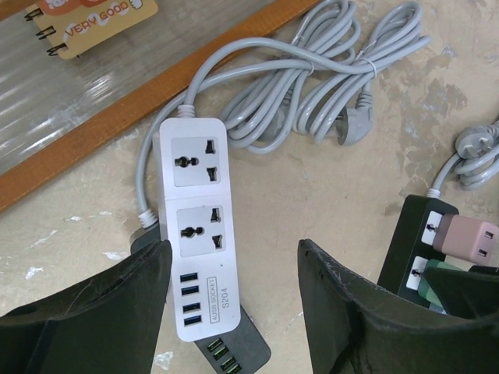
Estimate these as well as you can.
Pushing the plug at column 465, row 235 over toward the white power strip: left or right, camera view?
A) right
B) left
B) left

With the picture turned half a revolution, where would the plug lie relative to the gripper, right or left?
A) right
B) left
B) left

